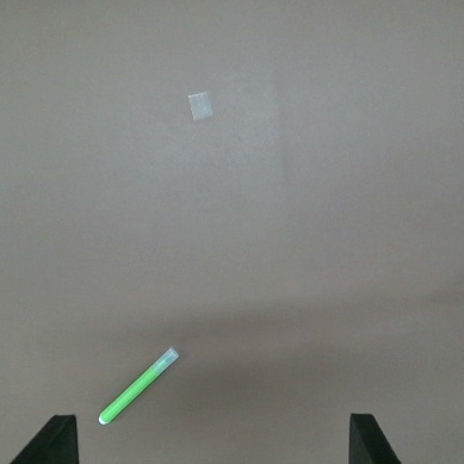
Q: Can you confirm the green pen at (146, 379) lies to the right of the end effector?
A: no
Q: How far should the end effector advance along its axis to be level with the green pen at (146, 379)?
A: approx. 41.1 cm
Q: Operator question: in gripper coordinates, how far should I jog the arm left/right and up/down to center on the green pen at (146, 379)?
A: left 11.4 cm; down 13.8 cm
